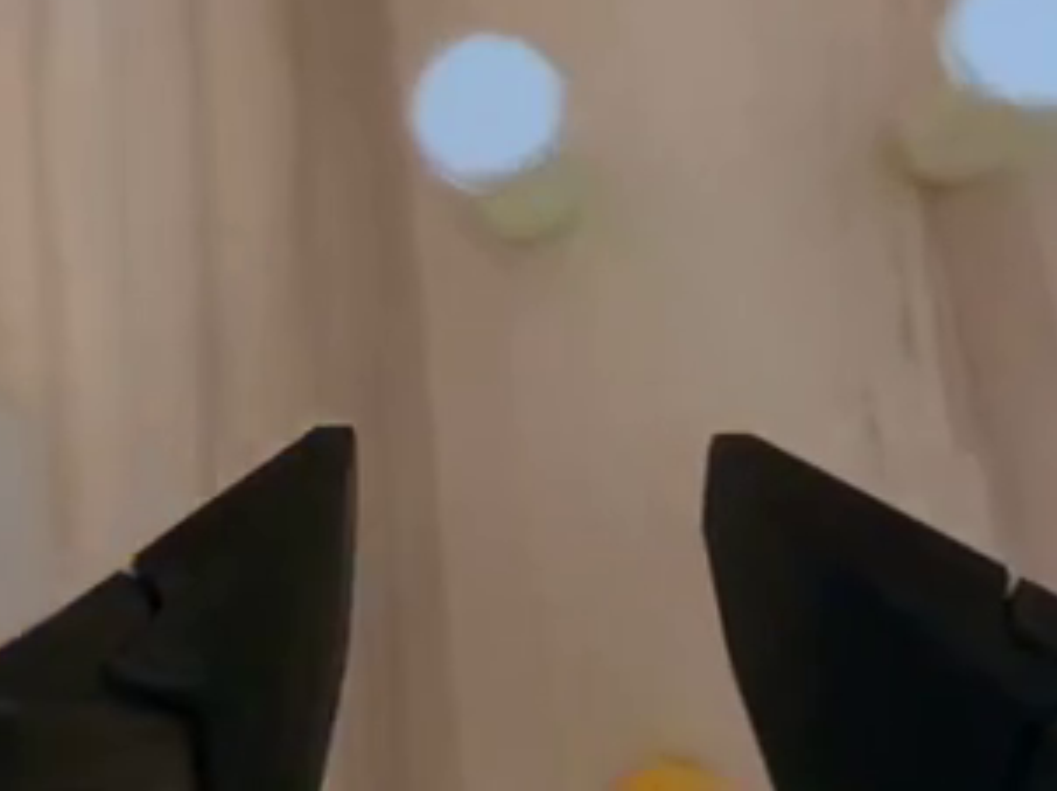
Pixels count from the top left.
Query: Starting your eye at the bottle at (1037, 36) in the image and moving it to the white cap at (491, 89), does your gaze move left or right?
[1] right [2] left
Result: 2
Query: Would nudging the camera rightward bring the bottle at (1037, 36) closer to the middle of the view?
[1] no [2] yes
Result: 2
